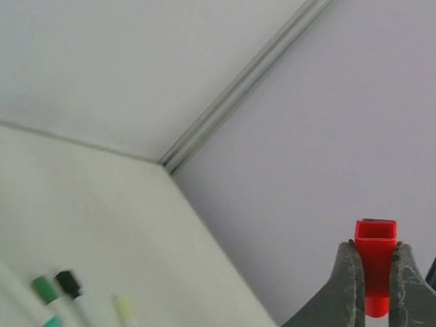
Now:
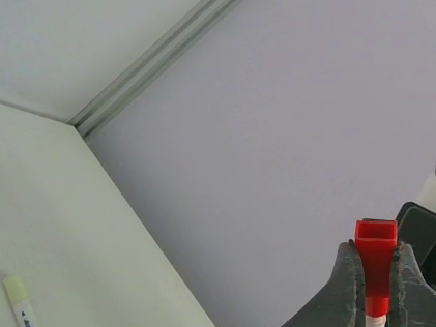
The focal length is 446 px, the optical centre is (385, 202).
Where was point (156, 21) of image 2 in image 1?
[227, 68]
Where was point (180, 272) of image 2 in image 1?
[256, 291]
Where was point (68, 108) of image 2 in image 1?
[158, 149]
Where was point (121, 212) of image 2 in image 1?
[204, 239]
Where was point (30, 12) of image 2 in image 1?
[128, 73]
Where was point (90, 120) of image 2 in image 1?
[176, 158]
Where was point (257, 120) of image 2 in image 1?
[318, 149]
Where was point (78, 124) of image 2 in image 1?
[166, 163]
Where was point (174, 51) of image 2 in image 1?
[243, 92]
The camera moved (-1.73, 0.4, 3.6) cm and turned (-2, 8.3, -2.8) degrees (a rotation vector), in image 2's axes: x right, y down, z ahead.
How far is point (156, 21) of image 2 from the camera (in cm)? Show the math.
In image 1: (227, 68)
Lens distortion: small
With the camera's turn undone = (227, 68) rotated by (2, -8.3, 2.8) degrees = (155, 32)
Parallax in y = 32 - 21 = 11 px
Pixels from centre = 32 - 202 = -170 px
Depth = (focal length * move down - pixels from centre * move ahead) / parallax = (446 * 0.4 - (-170) * 3.6) / 11 = (178.4 - (-612)) / 11 = 790.4 / 11 = 71.9 cm
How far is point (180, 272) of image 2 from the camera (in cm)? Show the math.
In image 1: (256, 291)
Lens distortion: small
With the camera's turn undone = (256, 291) rotated by (2, -8.3, 2.8) degrees = (179, 271)
Parallax in x = 179 - 180 = -1 px, too small to triangulate
Depth by eye: about 71.8 cm
